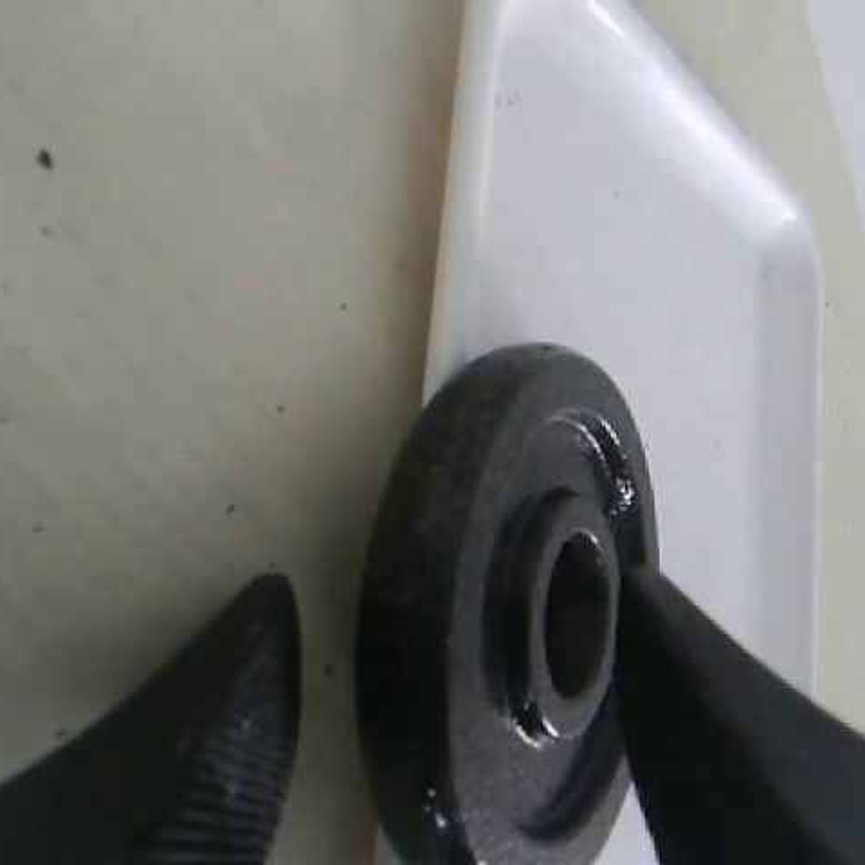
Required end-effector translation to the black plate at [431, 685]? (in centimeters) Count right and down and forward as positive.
-0.3, 0.5, -0.6
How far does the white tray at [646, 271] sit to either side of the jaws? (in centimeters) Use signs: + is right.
4.8
